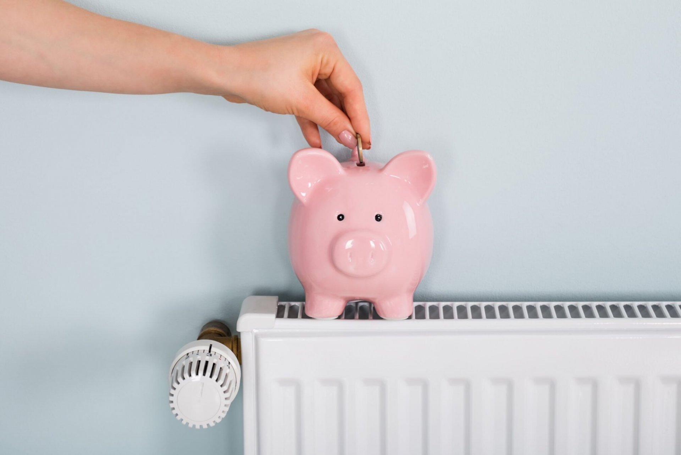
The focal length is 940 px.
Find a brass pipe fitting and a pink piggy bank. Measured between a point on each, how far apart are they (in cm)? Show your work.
Brass pipe fitting: pixel (221, 336), depth ≈ 76.4 cm
Pink piggy bank: pixel (359, 231), depth ≈ 66.0 cm
Difference across the image ≈ 14.0 cm
Depth difference = 76.4 - 66.0 = 10.4 cm
Distance = √(difference across the image² + depth difference²) = √(14.0² + 10.4²) = 17.4 cm
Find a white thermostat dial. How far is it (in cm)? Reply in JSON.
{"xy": [204, 383], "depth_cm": 68.6}
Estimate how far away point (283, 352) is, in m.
0.727
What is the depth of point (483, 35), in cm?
71.0
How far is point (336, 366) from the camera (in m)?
0.730
